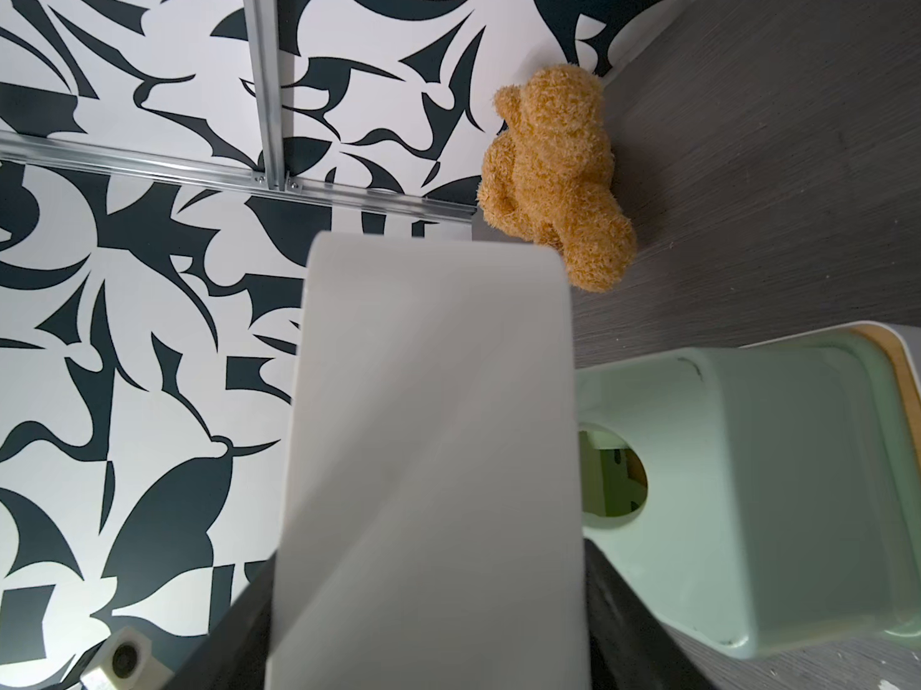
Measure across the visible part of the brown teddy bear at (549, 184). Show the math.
Physical size ≈ 17.4 cm
Edges: (479, 201), (612, 170)
Apparent size = √((612 - 479)² + (201 - 170)²) = 137 px
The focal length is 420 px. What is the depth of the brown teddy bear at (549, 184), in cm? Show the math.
Distance = focal length · physical size / apparent size = 420 · 17.4 / 137 = 53.3 cm
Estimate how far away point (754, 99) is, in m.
0.35
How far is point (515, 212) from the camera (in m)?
0.58
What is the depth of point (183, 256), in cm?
75.5
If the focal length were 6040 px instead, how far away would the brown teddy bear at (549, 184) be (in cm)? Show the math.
Distance = focal length · physical size / apparent size = 6040 · 17.4 / 137 = 767.1 cm
